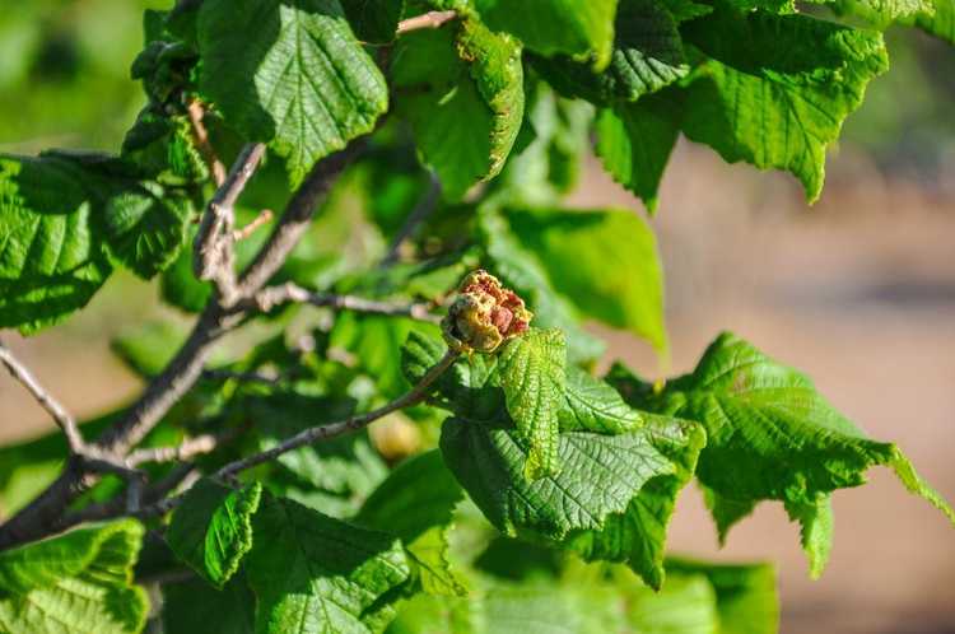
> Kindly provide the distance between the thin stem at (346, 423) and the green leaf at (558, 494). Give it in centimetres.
Measured point to point, the thin stem at (346, 423) and the green leaf at (558, 494) are 6 centimetres apart.
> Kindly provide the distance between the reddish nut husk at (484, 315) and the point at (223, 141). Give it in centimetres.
Measured point to point, the reddish nut husk at (484, 315) and the point at (223, 141) are 12 centimetres apart.
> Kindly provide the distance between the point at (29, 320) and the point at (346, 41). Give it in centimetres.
Measured point to point, the point at (29, 320) and the point at (346, 41) are 12 centimetres apart.
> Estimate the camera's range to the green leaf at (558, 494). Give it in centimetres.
Seen from the camera, the green leaf at (558, 494) lies at a depth of 45 centimetres.
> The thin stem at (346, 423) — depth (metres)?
From where the picture was taken, the thin stem at (346, 423) is about 0.47 metres away.
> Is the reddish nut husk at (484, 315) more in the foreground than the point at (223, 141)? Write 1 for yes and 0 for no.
1
